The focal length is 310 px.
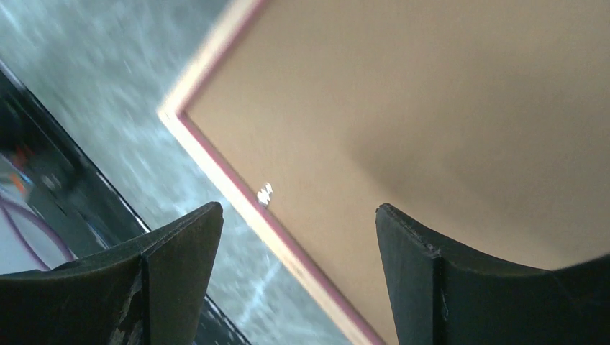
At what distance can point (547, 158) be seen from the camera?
0.631 feet

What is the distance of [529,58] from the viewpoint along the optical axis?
0.604 feet

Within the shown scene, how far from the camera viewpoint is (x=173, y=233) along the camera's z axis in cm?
10.3

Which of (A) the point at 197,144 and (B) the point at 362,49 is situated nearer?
(B) the point at 362,49

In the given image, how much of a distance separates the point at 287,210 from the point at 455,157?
13.1 centimetres

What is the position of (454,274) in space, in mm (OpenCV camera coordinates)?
(32, 23, 69)

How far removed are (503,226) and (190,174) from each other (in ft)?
0.848

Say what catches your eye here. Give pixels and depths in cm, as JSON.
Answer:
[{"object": "brown board", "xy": [431, 108], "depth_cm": 20.7}]

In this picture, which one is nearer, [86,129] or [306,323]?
[306,323]

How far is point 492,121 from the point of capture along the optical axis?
198 mm

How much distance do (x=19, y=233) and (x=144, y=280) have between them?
18.53 inches

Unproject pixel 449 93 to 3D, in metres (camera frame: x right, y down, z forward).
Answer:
(0.090, -0.050, 0.202)

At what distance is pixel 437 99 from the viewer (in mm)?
205

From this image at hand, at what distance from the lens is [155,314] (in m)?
0.086

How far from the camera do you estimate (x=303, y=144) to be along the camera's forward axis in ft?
0.774

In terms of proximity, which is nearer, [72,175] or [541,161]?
[541,161]

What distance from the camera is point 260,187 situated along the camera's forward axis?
0.256 metres

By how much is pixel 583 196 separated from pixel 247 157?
230 mm
